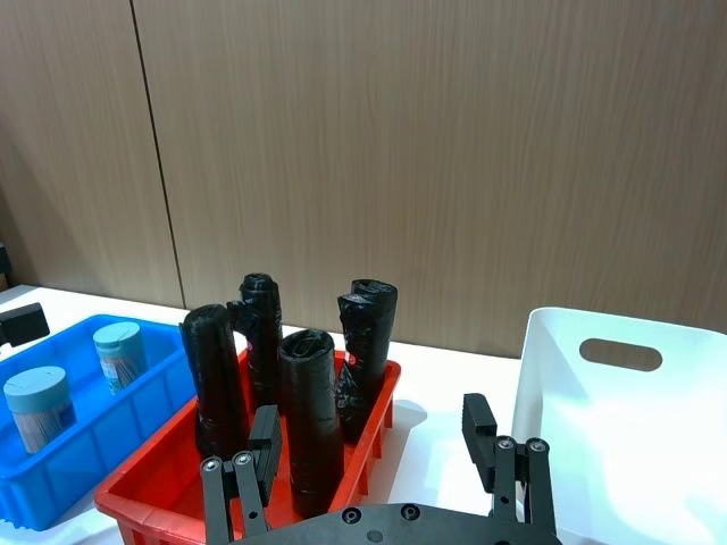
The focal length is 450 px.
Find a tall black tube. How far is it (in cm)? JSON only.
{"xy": [223, 428], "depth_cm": 39.2}
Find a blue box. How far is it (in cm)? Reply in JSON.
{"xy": [41, 483], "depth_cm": 35.9}
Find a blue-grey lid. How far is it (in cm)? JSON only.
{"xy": [39, 388], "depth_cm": 41.9}
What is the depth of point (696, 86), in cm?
43.7
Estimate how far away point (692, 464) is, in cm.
41.5
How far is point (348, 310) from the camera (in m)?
0.42
